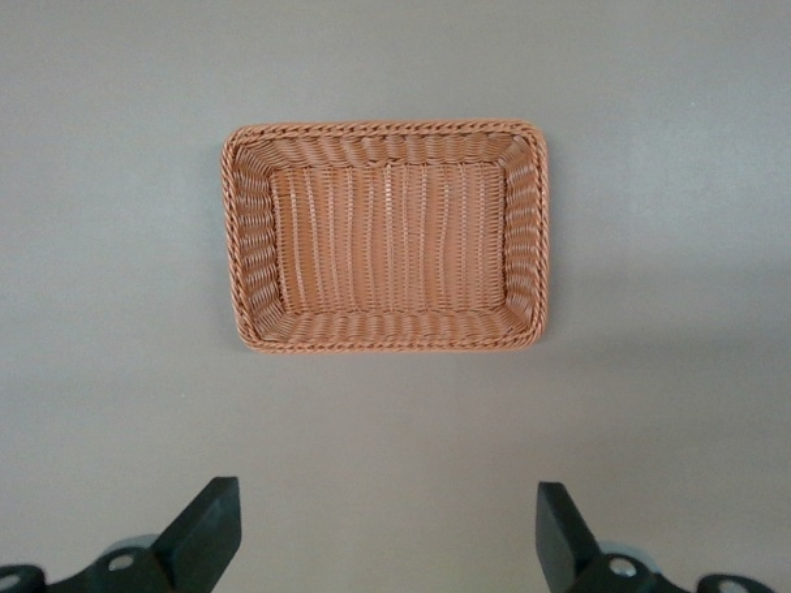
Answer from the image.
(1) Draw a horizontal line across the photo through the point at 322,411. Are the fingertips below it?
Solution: Yes.
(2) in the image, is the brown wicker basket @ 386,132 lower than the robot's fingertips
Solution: No.
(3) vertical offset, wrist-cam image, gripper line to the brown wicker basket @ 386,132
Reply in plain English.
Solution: Move 22.4 centimetres up.
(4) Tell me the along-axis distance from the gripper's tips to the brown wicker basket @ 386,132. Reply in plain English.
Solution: Estimated 38.4 centimetres.
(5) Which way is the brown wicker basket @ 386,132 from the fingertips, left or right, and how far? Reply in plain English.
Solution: About 2.7 centimetres left, I think.
